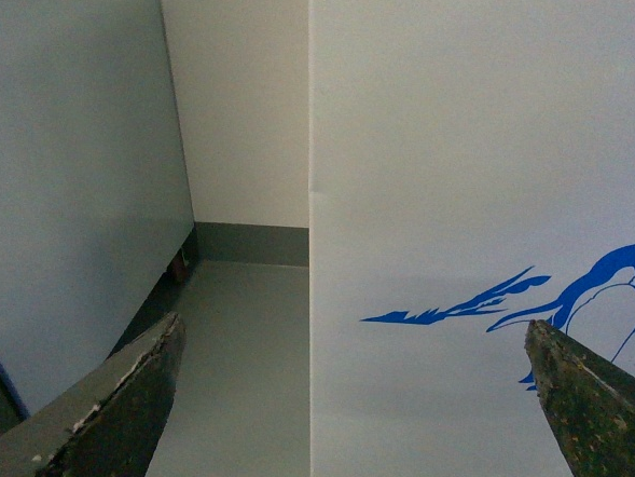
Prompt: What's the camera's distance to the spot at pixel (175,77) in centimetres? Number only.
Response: 81.3

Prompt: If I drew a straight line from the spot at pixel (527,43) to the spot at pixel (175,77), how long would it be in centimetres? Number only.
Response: 74.3

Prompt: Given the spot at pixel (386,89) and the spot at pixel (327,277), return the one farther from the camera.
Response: spot at pixel (327,277)

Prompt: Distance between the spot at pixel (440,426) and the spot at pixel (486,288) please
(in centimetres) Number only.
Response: 13.8

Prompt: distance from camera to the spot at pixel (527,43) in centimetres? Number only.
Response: 20.4

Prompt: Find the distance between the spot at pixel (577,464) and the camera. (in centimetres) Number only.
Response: 8.3

